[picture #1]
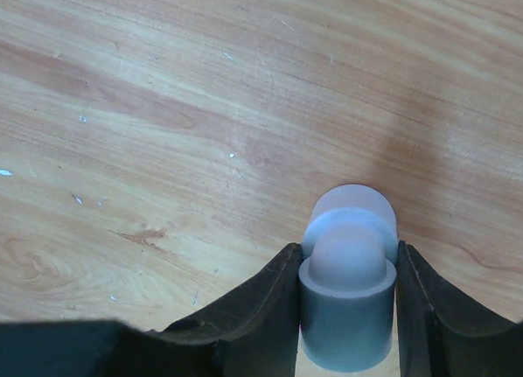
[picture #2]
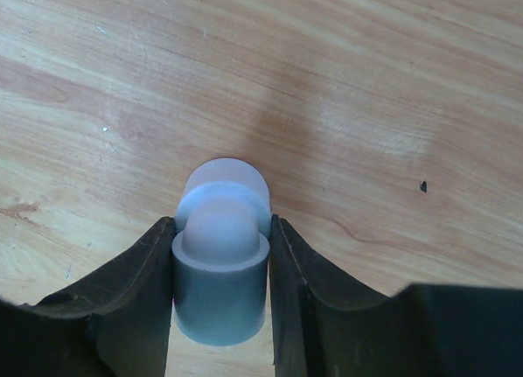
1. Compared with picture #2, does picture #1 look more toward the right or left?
Left.
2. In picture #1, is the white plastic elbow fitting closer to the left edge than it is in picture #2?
No.
